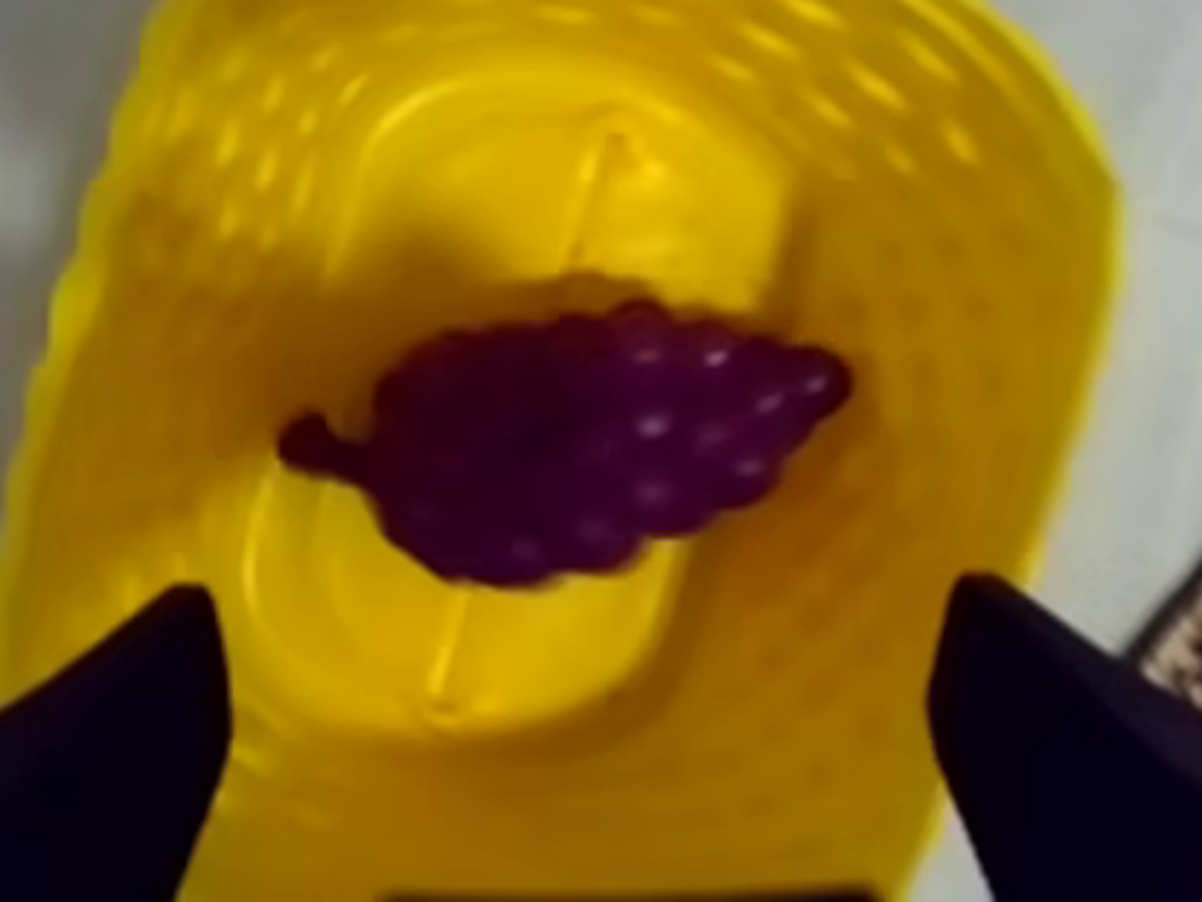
### Does the grapes measure wider than 4.6 centimetres across?
A: No
B: Yes
B

### Please report the distance between the lens and the basket.
A: 11.4 centimetres
B: 45.3 centimetres
C: 22.8 centimetres
C

### How far from the camera would you say the grapes is?
A: 46.3 centimetres
B: 14.3 centimetres
C: 25.7 centimetres
D: 83.1 centimetres
C

